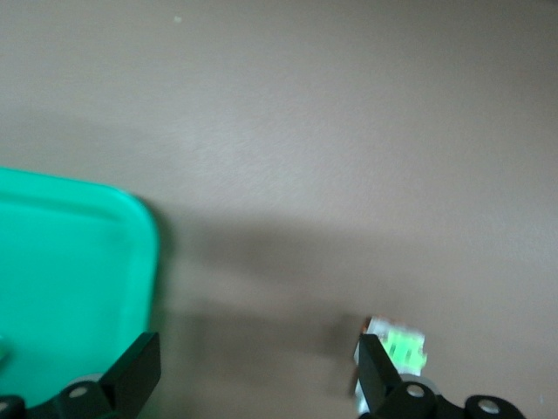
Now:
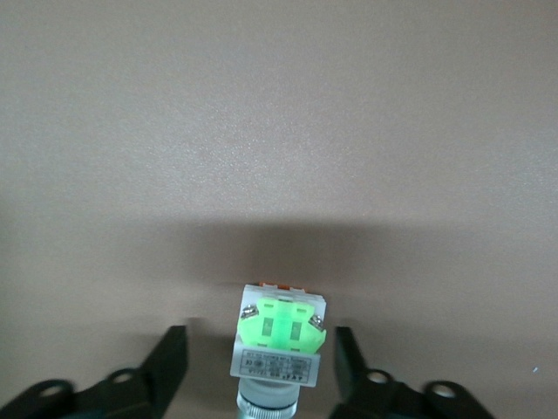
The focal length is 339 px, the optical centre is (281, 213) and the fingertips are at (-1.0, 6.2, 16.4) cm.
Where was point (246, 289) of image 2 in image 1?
[373, 320]
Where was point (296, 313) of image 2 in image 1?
[410, 343]
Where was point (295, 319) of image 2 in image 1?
[409, 347]
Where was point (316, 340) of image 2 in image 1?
[420, 362]
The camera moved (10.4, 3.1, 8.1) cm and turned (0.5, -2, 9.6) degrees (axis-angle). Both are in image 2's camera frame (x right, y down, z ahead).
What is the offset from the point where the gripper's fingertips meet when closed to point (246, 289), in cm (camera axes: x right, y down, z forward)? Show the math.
Same point in image 1: (373, 320)
Lens distortion: small
Without the rotation = (373, 320) rotated by (-0.5, 2, -9.6) degrees = (403, 306)
Disparity in x = 403 - 246 = 157 px
Pixels from centre = 403 - 281 = 122 px
Depth = (focal length · move right - pixels from centre · move ahead) / disparity = (339 · 10.4 - 122 · 8.1) / 157 = (3525.6 - 988.2) / 157 = 2537.4 / 157 = 16.2 cm
Right of the camera = (x - centre x) · depth / focal length = (246 - 281) · 16.2 / 339 = -1.7 cm
Down from the camera = (y - centre y) · depth / focal length = (289 - 213) · 16.2 / 339 = 3.6 cm
From the fingertips = (right, down, depth) - fingertips = (-1.7, 3.6, 16.2) - (-1.0, 6.2, 16.4) = (-0.7, -2.6, -0.2) cm
Between the fingers? no
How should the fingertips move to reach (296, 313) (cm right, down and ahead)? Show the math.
Same point in image 1: (410, 343)
Lens distortion: small
Without the rotation = (410, 343) rotated by (-0.5, 2, -9.6) degrees = (445, 324)
Disparity in x = 445 - 296 = 149 px
Pixels from centre = 445 - 281 = 164 px
Depth = (focal length · move right - pixels from centre · move ahead) / disparity = (339 · 10.4 - 164 · 8.1) / 149 = (3525.6 - 1328.4) / 149 = 2197.2 / 149 = 14.7 cm
Right of the camera = (x - centre x) · depth / focal length = (296 - 281) · 14.7 / 339 = 0.7 cm
Down from the camera = (y - centre y) · depth / focal length = (313 - 213) · 14.7 / 339 = 4.3 cm
From the fingertips = (right, down, depth) - fingertips = (0.7, 4.3, 14.7) - (-1.0, 6.2, 16.4) = (1.7, -1.9, -1.7) cm
Between the fingers? no
